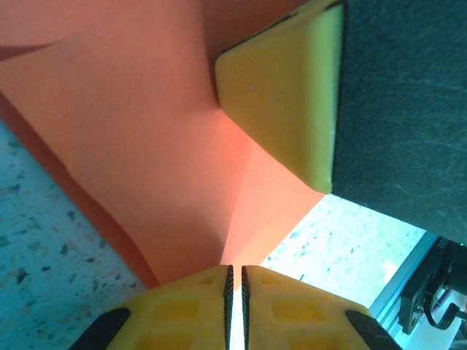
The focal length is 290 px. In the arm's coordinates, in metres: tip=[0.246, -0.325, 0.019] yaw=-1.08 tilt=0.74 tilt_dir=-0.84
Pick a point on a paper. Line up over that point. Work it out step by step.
Paper: pixel (146, 131)
Going straight down, the gripper lands at: (221, 267)
Offset right in the picture ≈ -0.022 m
Offset up in the picture ≈ 0.049 m
Picture right, in the arm's axes = (cos(yaw), sin(yaw)) = (cos(-1.08), sin(-1.08)) = (0.471, -0.882)
Picture up, in the arm's axes = (-sin(yaw), cos(yaw)) = (0.882, 0.471)
Move = offset right * picture right + offset up * picture up = -0.022 * (0.471, -0.882) + 0.049 * (0.882, 0.471) = (0.033, 0.042) m
Target = tip + move = (0.246, -0.325) + (0.033, 0.042) = (0.279, -0.283) m
Length of the move = sqrt(0.033^2 + 0.042^2) = 0.053 m
Lined up before moving (within 0.02 m)? 0.053 >= 0.02, so no
